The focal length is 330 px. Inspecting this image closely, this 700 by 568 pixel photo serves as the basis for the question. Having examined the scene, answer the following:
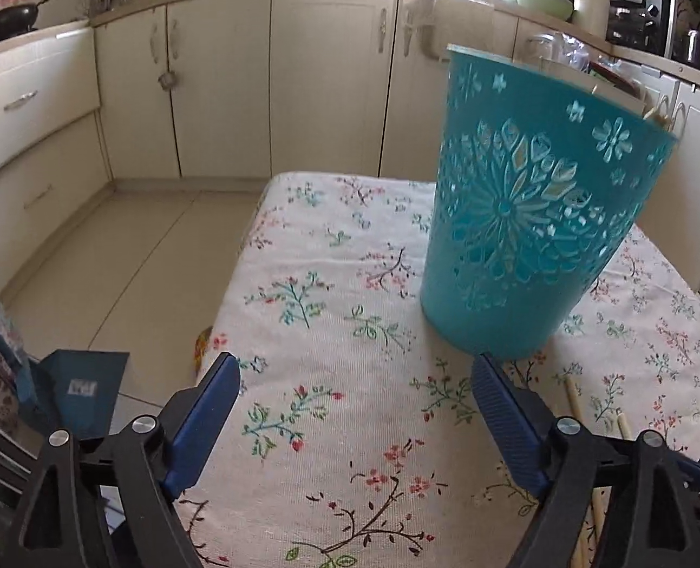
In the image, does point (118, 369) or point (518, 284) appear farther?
point (118, 369)

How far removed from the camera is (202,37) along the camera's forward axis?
2.443 ft

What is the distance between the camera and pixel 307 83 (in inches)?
34.05

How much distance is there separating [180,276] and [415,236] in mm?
758

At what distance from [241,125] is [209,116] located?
0.12 metres

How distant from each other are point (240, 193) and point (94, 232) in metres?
0.59

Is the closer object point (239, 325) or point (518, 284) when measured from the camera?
point (518, 284)

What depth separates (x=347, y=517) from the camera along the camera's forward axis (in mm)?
118

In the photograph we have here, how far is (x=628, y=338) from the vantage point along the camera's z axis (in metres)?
0.20

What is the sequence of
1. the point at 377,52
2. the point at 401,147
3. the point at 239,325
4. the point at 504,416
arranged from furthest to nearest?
the point at 401,147 → the point at 377,52 → the point at 239,325 → the point at 504,416

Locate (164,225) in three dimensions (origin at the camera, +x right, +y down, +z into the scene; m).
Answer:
(-0.630, -0.190, 0.994)

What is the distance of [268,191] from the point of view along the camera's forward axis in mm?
315

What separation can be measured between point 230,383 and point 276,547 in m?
0.08

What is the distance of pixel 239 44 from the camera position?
772 mm

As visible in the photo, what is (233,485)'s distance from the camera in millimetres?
122

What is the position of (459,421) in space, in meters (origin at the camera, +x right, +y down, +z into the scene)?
(0.056, 0.072, 0.157)

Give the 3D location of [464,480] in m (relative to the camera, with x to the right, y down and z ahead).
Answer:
(0.054, 0.094, 0.132)

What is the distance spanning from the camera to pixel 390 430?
0.496ft

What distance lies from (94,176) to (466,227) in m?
1.40

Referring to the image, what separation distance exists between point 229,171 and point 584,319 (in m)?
1.15

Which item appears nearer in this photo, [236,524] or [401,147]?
[236,524]

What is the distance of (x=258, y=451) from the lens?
136 millimetres

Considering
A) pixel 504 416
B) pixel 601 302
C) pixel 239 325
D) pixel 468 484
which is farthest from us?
pixel 601 302
